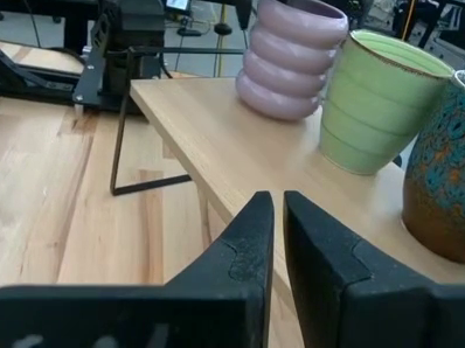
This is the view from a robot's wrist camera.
Q: Lateral offset direction of the purple mug at x=291, y=54 relative to the TCP: left or right?
A: right
Q: The purple mug at x=291, y=54: still ahead of the fingertips after they advance 0.11m in the direction they face?
A: yes
Q: What vertical correction in the tool frame aligns the tool tip with the purple mug at x=291, y=54?
A: up: 0.008m
